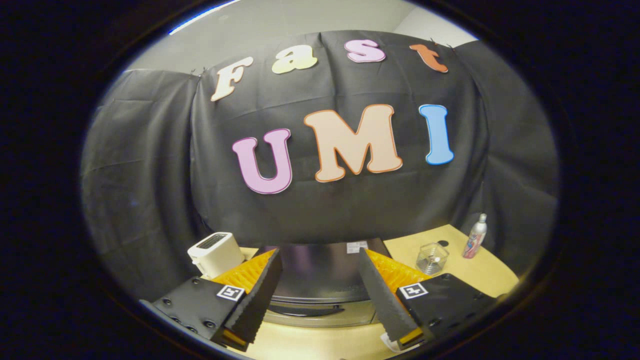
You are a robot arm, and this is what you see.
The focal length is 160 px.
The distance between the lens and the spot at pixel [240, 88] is 61 centimetres.
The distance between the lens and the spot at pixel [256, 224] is 73 centimetres.
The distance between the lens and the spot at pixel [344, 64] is 54 centimetres.
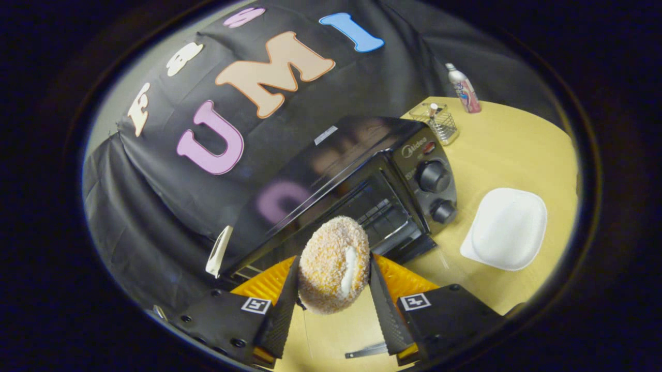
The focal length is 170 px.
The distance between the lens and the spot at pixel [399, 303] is 6 centimetres.
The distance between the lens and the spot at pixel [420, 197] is 16 centimetres.
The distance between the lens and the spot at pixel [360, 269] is 11 centimetres.
